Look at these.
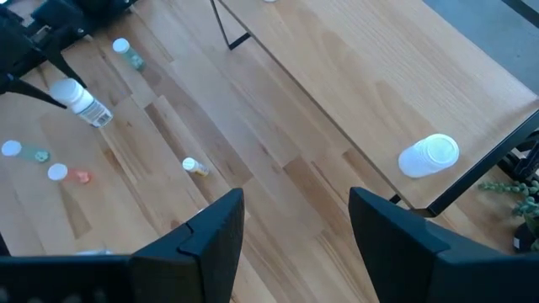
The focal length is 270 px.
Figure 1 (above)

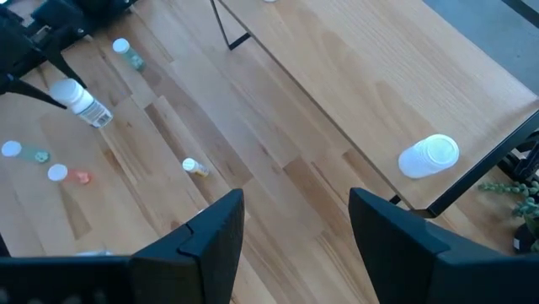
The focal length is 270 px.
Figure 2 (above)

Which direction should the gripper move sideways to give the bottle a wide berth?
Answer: right
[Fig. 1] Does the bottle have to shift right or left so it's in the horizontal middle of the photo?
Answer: right
